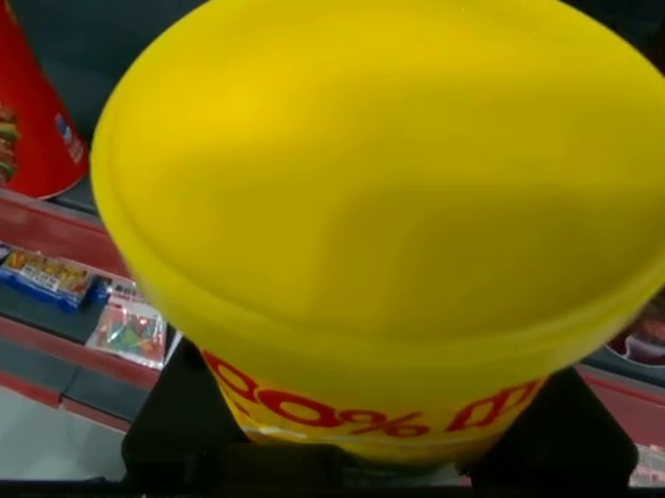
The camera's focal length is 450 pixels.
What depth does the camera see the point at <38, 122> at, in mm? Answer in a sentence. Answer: It's about 273 millimeters away.
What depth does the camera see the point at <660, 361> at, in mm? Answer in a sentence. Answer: It's about 257 millimeters away.
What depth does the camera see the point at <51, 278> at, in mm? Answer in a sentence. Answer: It's about 699 millimeters away.
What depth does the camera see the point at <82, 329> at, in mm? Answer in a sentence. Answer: It's about 687 millimeters away.
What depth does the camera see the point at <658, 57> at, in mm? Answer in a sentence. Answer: It's about 284 millimeters away.
